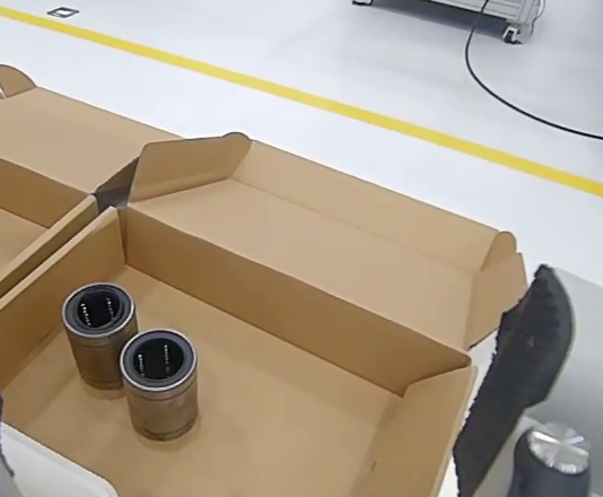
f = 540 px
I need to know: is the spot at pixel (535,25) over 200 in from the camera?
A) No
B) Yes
A
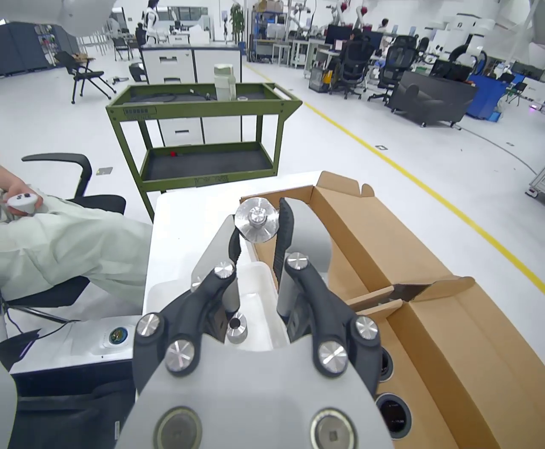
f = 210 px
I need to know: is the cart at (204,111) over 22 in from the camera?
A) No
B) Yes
B
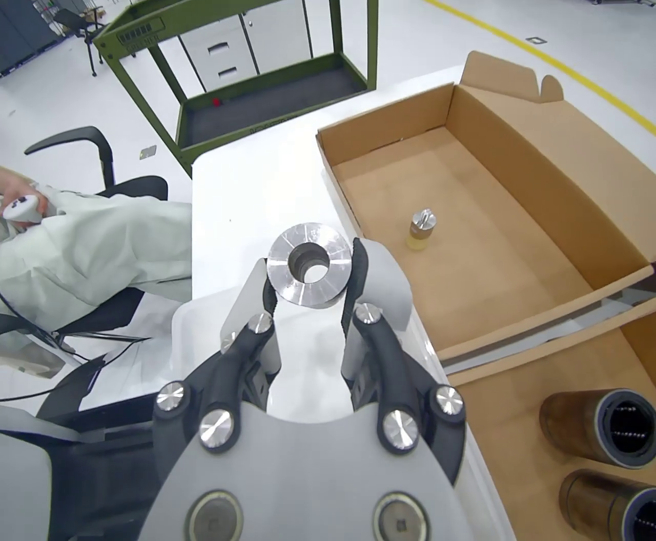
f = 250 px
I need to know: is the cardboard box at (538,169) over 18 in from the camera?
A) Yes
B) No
B
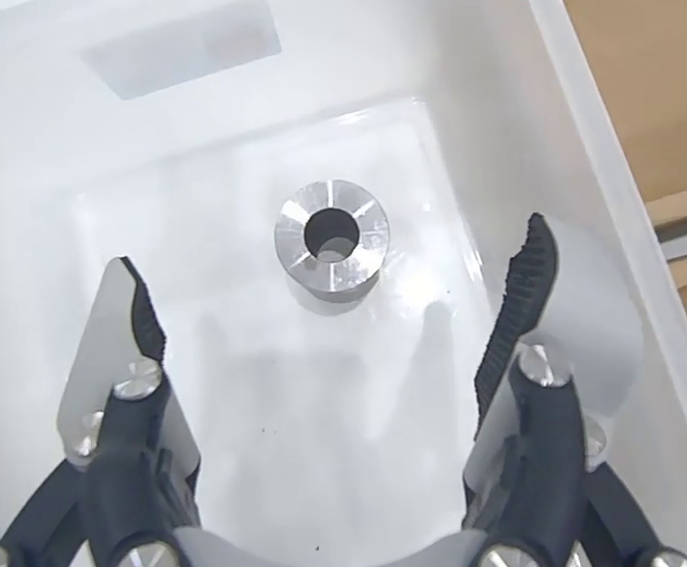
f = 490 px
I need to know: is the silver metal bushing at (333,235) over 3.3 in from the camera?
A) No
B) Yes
B
